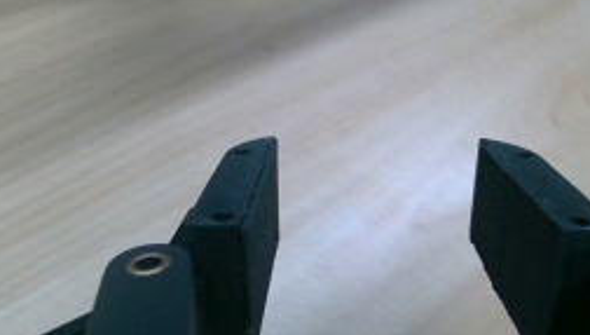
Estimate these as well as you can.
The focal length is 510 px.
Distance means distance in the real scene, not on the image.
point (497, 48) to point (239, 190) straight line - 0.184 metres
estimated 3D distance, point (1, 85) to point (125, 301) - 0.193 metres
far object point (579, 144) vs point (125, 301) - point (579, 144)
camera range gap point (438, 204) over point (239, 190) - 0.088 metres
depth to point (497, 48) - 0.225 metres
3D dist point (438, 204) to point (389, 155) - 0.027 metres
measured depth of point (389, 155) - 0.186 metres
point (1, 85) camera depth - 0.218 metres
